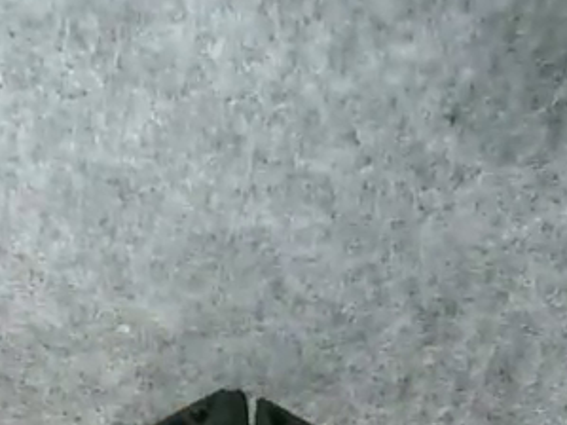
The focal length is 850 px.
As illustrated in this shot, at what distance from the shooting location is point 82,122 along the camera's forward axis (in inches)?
7.03

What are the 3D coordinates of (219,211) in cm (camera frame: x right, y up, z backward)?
(-1.4, 0.0, -18.4)

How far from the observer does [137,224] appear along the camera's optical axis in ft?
0.61

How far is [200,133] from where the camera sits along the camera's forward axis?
0.18 m

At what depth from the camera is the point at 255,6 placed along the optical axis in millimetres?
165

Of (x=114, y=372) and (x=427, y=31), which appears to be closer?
(x=427, y=31)

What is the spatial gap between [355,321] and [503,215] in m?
0.04

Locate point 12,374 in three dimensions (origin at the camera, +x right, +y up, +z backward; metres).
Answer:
(-0.066, -0.039, -0.207)

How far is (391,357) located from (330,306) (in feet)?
0.07

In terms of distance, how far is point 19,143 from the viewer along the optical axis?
0.18 m

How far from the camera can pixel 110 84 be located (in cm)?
17.4

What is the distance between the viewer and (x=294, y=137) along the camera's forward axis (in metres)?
0.17

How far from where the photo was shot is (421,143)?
17.3cm

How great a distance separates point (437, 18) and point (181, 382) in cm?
10.1

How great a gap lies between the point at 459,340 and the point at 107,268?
0.08 metres

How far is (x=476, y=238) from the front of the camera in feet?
0.59

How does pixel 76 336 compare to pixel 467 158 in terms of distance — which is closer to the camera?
pixel 467 158

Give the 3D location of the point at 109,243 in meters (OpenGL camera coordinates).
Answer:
(-0.039, -0.007, -0.190)
